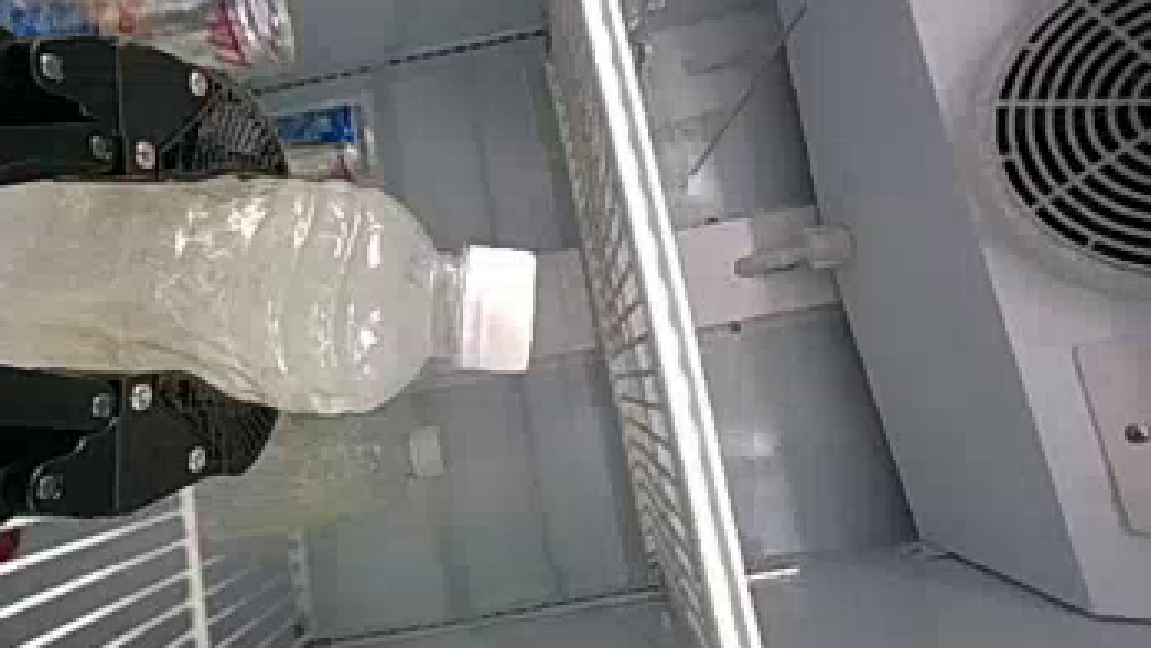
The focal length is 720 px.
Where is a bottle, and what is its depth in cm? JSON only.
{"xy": [312, 289], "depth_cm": 14.8}
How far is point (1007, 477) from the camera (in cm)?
41.0
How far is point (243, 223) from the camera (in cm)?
14.7
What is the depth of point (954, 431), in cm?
45.5
